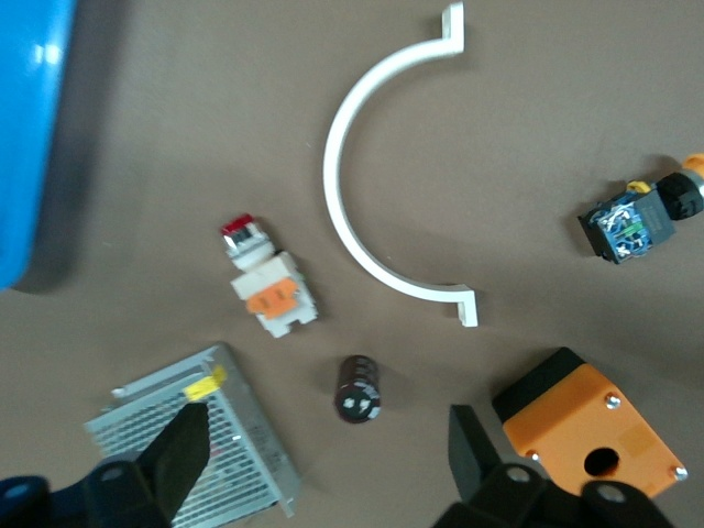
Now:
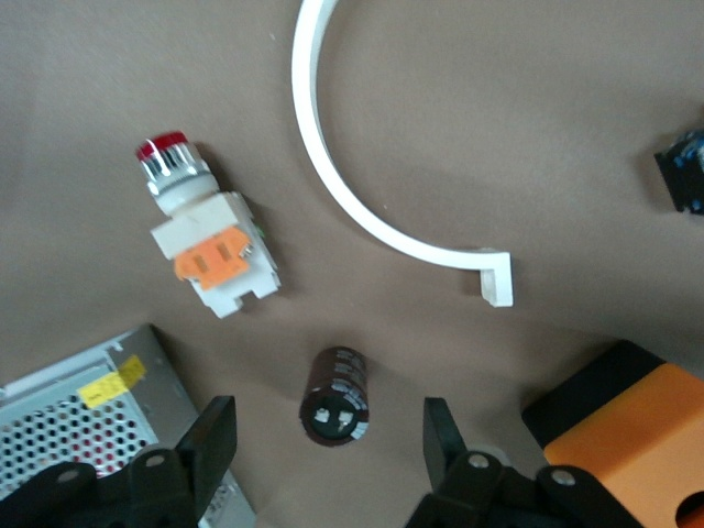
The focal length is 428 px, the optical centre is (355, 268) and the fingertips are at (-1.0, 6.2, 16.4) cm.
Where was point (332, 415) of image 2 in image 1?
[356, 402]
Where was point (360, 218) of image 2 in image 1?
[370, 268]
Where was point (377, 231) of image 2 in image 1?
[383, 278]
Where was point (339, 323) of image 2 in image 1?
[358, 338]
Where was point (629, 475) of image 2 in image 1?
[552, 439]
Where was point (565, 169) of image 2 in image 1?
[514, 229]
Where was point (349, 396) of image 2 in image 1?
[366, 390]
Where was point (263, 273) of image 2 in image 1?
[306, 307]
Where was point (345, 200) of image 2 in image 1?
[360, 256]
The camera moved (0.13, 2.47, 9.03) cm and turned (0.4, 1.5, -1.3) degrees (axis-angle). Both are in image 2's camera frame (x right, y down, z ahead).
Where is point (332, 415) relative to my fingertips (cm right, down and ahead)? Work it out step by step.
Same point in image 1: (356, 402)
Lens distortion: small
Without the rotation = (356, 402) rotated by (-0.4, -1.5, 1.3) degrees = (342, 405)
Parallax in x = 342 - 332 = 10 px
Pixels from centre = 342 - 355 = -13 px
Depth = (focal length * move right - pixels from centre * move ahead) / parallax = (428 * 0.13 - (-13) * 9.03) / 10 = (55.64 - (-117.39)) / 10 = 173.03 / 10 = 17.3 cm
Right of the camera = (x - centre x) * depth / focal length = (332 - 355) * 17.3 / 428 = -0.9 cm
Down from the camera = (y - centre y) * depth / focal length = (415 - 268) * 17.3 / 428 = 5.9 cm
Offset = (right, down, depth) - fingertips = (-0.9, 5.9, 17.3) - (-1.0, 6.2, 16.4) = (0.1, -0.3, 0.9) cm
Would closing now pinch that exact spot? maybe
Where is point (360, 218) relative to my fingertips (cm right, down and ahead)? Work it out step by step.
Same point in image 1: (370, 268)
Lens distortion: small
Without the rotation = (370, 268) rotated by (-0.4, -1.5, 1.3) degrees = (359, 271)
Parallax in y = 271 - 218 = 53 px
Pixels from centre = 271 - 268 = 3 px
Depth = (focal length * move down - pixels from centre * move ahead) / parallax = (428 * 2.47 - 3 * 9.03) / 53 = (1057.16 - 27.09) / 53 = 1030.07 / 53 = 19.4 cm
Right of the camera = (x - centre x) * depth / focal length = (360 - 355) * 19.4 / 428 = 0.2 cm
Down from the camera = (y - centre y) * depth / focal length = (218 - 268) * 19.4 / 428 = -2.3 cm
Offset = (right, down, depth) - fingertips = (0.2, -2.3, 19.4) - (-1.0, 6.2, 16.4) = (1.2, -8.5, 3.0) cm
Would closing now pinch that exact spot? no
